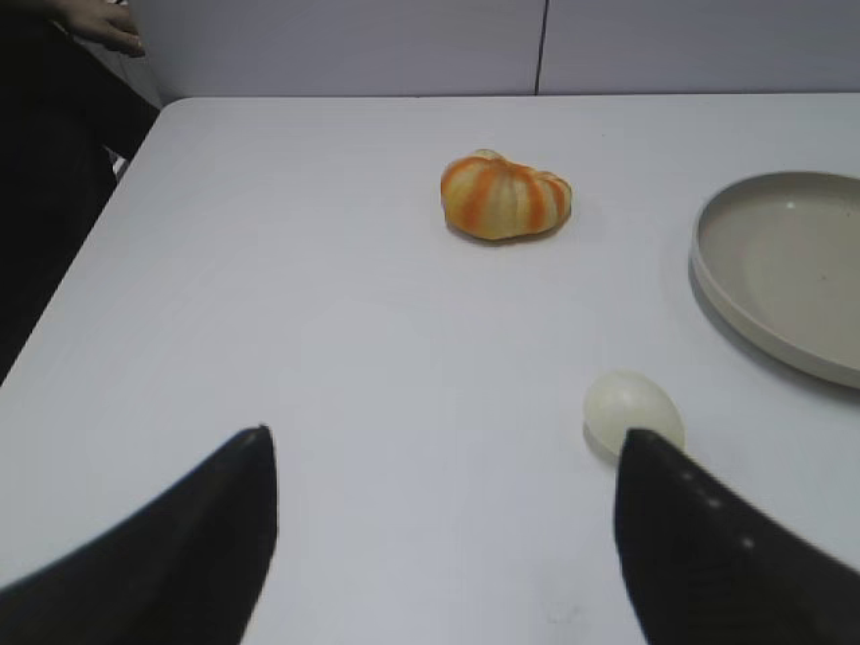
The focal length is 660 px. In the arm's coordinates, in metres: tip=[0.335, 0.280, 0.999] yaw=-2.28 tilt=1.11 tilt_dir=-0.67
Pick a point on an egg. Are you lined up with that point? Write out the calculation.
Egg: at (629, 407)
Spot straight below the gripper: below the image
Offset right in the image ≈ 0.092 m
Offset up in the image ≈ 0.149 m
Image right, in the arm's axes = (cos(yaw), sin(yaw)) = (cos(-2.28), sin(-2.28)) = (-0.651, -0.759)
Image up, in the arm's axes = (-sin(yaw), cos(yaw)) = (0.759, -0.651)
Move = offset right × image right + offset up × image up = 0.092 × (-0.651, -0.759) + 0.149 × (0.759, -0.651) = (0.053, -0.167) m
Target = tip + move = (0.335, 0.280) + (0.053, -0.167) = (0.388, 0.113) m
Length of the move = √(0.053² + (-0.167)²) = 0.175 m
Lined up (within 0.02 m)? 0.175 ≥ 0.02, so no
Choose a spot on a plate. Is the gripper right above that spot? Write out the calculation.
Plate: at (767, 323)
Spot straight below the gripper: below the image
Offset right in the image ≈ 0.208 m
Offset up in the image ≈ 0.239 m
Image right, in the arm's axes = (cos(yaw), sin(yaw)) = (cos(-2.28), sin(-2.28)) = (-0.651, -0.759)
Image up, in the arm's axes = (-sin(yaw), cos(yaw)) = (0.759, -0.651)
Move = offset right × image right + offset up × image up = 0.208 × (-0.651, -0.759) + 0.239 × (0.759, -0.651) = (0.046, -0.313) m
Target = tip + move = (0.335, 0.280) + (0.046, -0.313) = (0.381, -0.033) m
Length of the move = √(0.046² + (-0.313)²) = 0.316 m
Lined up (within 0.02 m)? 0.316 ≥ 0.02, so no
